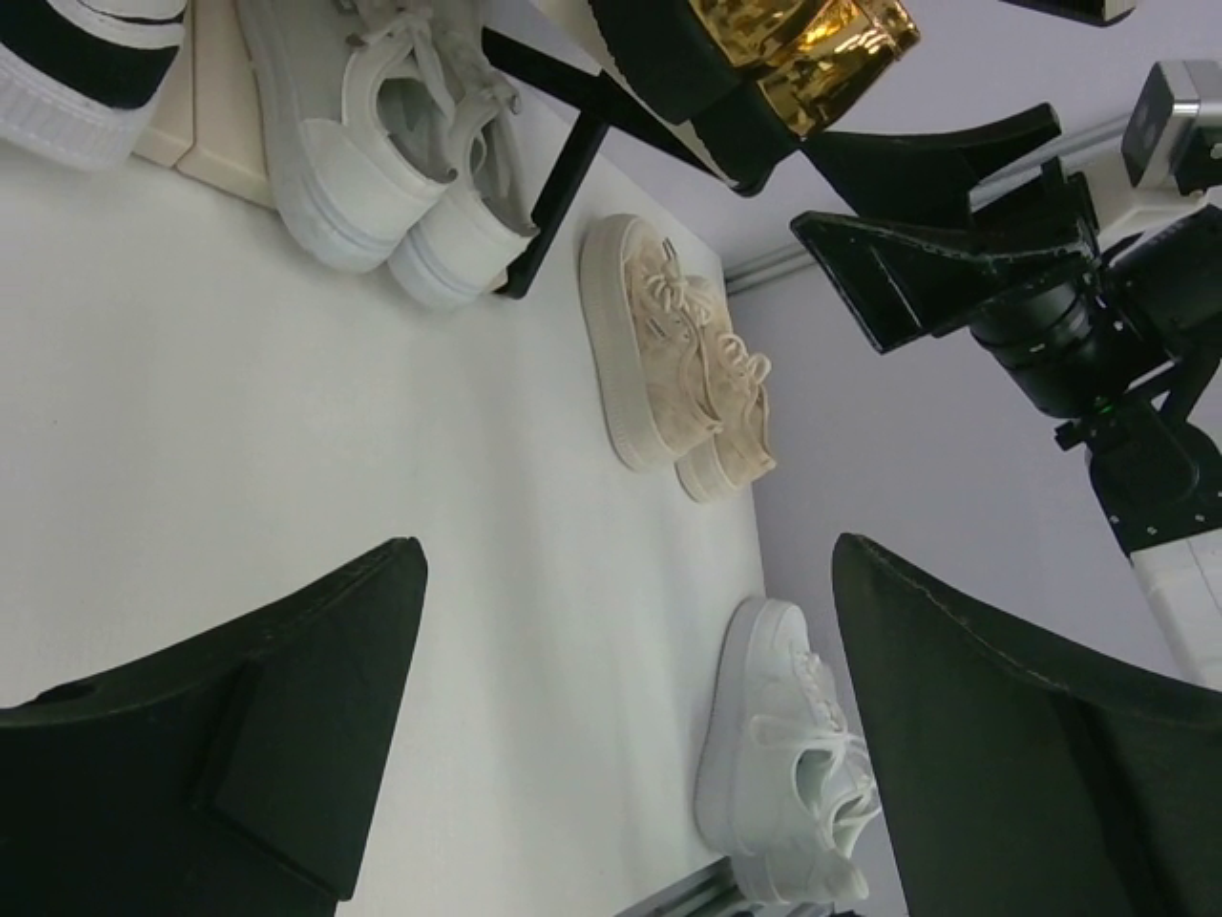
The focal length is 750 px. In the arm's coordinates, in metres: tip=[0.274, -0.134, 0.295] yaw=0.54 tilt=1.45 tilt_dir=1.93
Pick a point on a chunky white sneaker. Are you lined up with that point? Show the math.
Chunky white sneaker: pixel (354, 96)
Where the gripper would land if lowered vertically: (49, 696)
Gap right in the picture ≈ 0.005 m
Gap up in the picture ≈ 0.284 m
Picture right, in the arm's axes = (cos(yaw), sin(yaw)) = (cos(0.54), sin(0.54)) = (0.858, 0.514)
Picture up, in the arm's axes = (-sin(yaw), cos(yaw)) = (-0.514, 0.858)
Move = gap right × picture right + gap up × picture up = 0.005 × (0.858, 0.514) + 0.284 × (-0.514, 0.858) = (-0.142, 0.246) m
Target = tip + move = (0.274, -0.134) + (-0.142, 0.246) = (0.132, 0.112) m
Length of the move = √((-0.142)² + 0.246²) = 0.284 m
Lined up (within 0.02 m)? 0.284 ≥ 0.02, so no
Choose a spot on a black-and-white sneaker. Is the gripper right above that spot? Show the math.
Black-and-white sneaker: pixel (83, 65)
Where the gripper would land if lowered vertically: (49, 696)
Gap right in the picture ≈ -0.091 m (measured parallel to the ground, though from here the point appears right of the landing spot)
Gap up in the picture ≈ 0.200 m
Picture right, in the arm's axes = (cos(yaw), sin(yaw)) = (cos(0.54), sin(0.54)) = (0.858, 0.514)
Picture up, in the arm's axes = (-sin(yaw), cos(yaw)) = (-0.514, 0.858)
Move = gap right × picture right + gap up × picture up = -0.091 × (0.858, 0.514) + 0.200 × (-0.514, 0.858) = (-0.181, 0.125) m
Target = tip + move = (0.274, -0.134) + (-0.181, 0.125) = (0.093, -0.009) m
Length of the move = √((-0.181)² + 0.125²) = 0.220 m
Lined up (within 0.02 m)? 0.220 ≥ 0.02, so no
